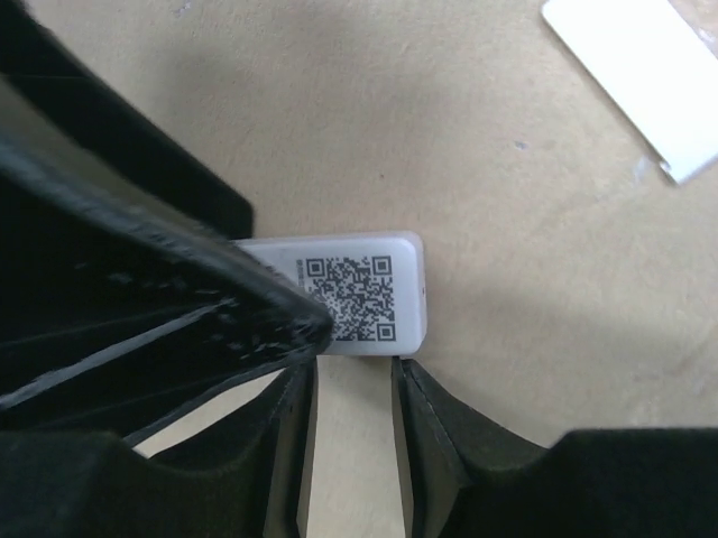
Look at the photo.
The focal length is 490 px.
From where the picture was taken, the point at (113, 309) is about 0.088 m away.
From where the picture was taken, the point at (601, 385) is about 0.149 m away.
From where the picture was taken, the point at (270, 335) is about 0.109 m away.
